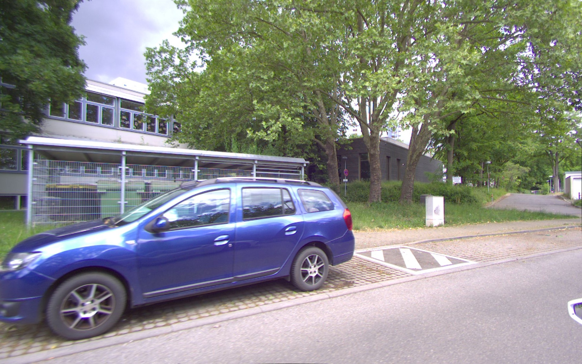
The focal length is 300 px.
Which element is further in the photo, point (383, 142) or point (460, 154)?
point (383, 142)

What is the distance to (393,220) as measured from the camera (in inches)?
452

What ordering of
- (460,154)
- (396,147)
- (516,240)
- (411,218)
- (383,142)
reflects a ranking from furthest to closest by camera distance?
(396,147) → (383,142) → (460,154) → (411,218) → (516,240)

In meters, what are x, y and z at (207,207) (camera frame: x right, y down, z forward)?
(-1.40, 0.35, 4.85)

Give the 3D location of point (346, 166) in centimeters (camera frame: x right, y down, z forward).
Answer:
(602, -192, 3409)

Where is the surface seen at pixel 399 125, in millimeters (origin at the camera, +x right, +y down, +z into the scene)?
(3208, -1705, 9033)

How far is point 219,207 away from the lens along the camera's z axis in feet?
13.1

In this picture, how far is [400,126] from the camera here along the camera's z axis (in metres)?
9.04

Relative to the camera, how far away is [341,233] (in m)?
4.66

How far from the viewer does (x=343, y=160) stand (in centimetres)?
2823

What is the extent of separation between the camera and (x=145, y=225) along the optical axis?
10.5ft

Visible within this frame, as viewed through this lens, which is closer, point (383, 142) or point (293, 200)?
point (293, 200)

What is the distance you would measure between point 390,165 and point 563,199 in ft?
54.2

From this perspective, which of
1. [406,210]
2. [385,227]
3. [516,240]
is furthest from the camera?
[406,210]

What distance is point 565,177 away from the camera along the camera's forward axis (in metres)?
34.0

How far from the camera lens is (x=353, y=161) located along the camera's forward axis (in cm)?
3347

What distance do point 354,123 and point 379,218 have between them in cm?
2143

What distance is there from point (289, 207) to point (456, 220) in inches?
404

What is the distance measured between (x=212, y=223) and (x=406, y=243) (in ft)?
18.8

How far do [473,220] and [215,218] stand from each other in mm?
11836

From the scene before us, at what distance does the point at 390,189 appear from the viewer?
26404 mm

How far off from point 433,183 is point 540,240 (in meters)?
22.0

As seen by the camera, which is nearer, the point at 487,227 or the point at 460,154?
the point at 487,227
